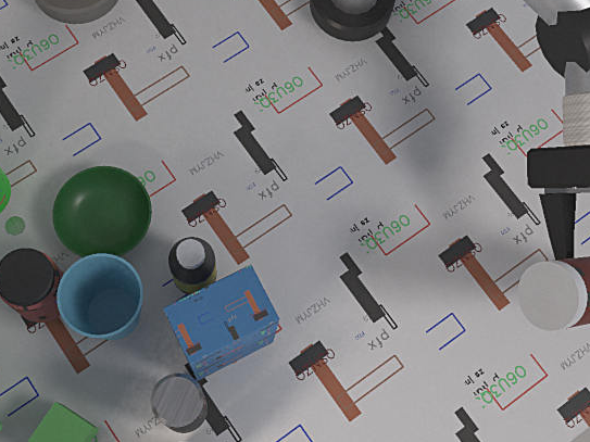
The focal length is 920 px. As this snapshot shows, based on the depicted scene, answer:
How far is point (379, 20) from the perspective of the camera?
115.5 centimetres

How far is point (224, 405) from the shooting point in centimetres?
105.1

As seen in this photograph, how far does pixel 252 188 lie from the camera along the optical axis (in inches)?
44.17

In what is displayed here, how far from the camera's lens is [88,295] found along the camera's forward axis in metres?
1.053

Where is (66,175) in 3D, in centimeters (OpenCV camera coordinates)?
(-27.7, -5.5, 111.2)

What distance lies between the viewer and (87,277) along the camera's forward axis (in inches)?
40.01

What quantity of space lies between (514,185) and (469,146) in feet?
0.240

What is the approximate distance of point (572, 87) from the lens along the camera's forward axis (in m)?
0.948

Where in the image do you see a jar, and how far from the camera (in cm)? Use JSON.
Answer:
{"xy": [29, 283], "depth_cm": 96.7}

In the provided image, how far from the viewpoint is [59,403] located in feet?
3.291

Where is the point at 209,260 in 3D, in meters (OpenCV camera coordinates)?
(-0.094, 0.043, 1.008)

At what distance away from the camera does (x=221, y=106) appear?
1.148 m
